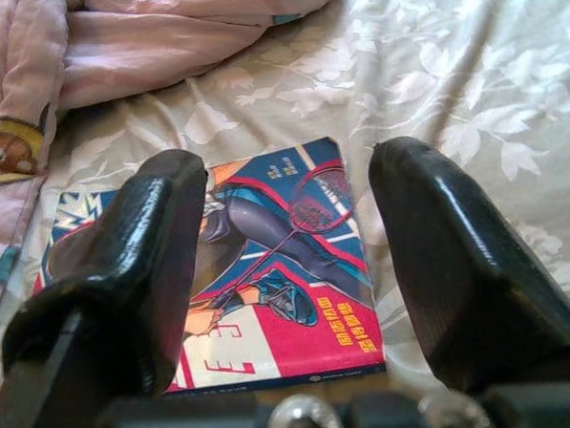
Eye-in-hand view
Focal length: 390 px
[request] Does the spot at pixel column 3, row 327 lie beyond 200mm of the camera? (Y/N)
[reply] Y.
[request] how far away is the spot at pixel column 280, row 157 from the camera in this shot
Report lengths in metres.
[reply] It's roughly 0.265m from the lens.
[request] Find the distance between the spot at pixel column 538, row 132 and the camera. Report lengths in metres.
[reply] I'd estimate 0.255m.
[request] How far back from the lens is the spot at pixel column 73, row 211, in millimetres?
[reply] The depth is 280mm.
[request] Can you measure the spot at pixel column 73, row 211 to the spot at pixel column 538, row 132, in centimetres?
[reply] That's roughly 33.2cm.
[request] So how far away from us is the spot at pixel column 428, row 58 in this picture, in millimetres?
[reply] Roughly 323mm from the viewpoint.
